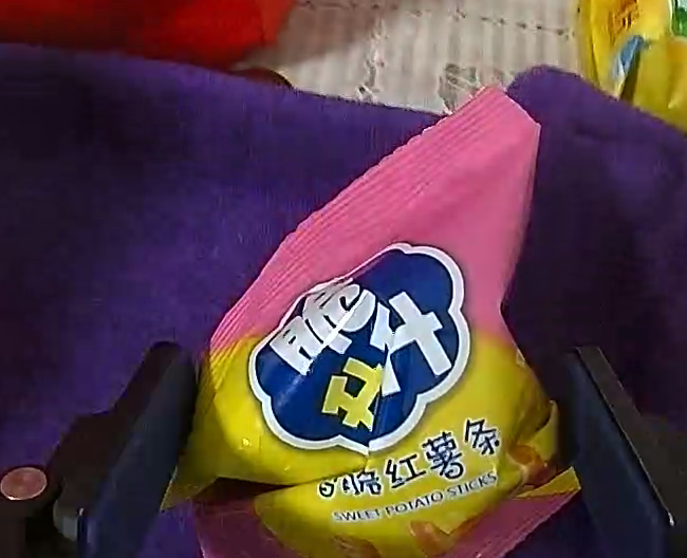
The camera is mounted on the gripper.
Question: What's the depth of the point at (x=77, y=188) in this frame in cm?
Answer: 18.7

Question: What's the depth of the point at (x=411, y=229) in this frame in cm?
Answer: 10.9

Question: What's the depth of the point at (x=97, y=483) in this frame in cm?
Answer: 7.9

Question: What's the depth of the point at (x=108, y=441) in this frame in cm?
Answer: 8.7

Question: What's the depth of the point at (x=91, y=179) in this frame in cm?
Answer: 18.7

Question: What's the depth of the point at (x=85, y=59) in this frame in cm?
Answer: 17.2

